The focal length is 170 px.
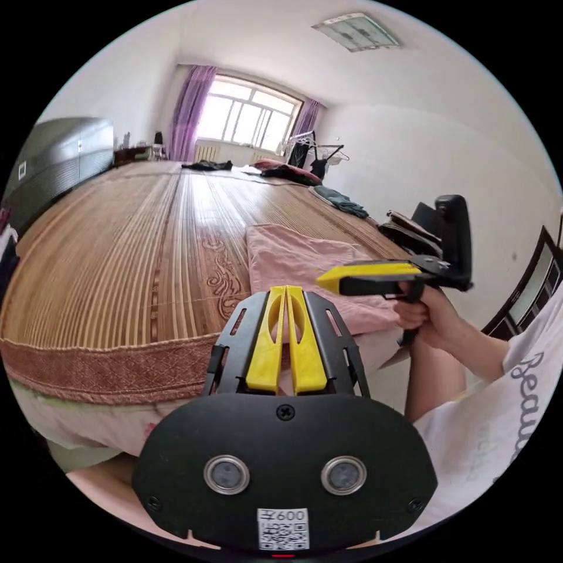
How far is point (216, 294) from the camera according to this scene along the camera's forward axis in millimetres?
333

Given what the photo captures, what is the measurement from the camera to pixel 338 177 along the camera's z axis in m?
3.593

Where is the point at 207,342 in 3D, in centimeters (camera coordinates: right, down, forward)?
(-13.2, 9.4, 25.1)

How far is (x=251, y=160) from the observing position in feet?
12.464

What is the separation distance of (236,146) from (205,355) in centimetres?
513.1

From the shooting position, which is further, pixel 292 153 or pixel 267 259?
pixel 292 153

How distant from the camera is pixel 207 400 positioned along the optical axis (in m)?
0.048

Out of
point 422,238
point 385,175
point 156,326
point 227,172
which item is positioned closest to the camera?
point 156,326

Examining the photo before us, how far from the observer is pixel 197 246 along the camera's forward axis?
16.87 inches

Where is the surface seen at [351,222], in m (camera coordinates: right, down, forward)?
(0.408, -0.398, 0.938)

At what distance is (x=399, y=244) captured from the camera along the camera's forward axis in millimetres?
963

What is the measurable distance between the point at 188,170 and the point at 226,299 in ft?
5.045

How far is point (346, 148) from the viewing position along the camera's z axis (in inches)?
122.16

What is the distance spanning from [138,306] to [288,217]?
0.662 meters

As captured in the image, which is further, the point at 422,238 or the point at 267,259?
the point at 422,238

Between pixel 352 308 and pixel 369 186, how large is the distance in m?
3.810

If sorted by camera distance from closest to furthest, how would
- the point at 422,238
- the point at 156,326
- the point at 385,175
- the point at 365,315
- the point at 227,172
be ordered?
the point at 156,326, the point at 365,315, the point at 422,238, the point at 227,172, the point at 385,175

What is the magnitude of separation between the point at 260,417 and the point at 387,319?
0.457 meters

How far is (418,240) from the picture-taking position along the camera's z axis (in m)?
0.846

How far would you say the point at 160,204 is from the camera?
21.84 inches

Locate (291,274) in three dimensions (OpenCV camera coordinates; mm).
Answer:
(15, -30, 413)

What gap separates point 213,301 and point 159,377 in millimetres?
179

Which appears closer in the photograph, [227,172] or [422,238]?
[422,238]
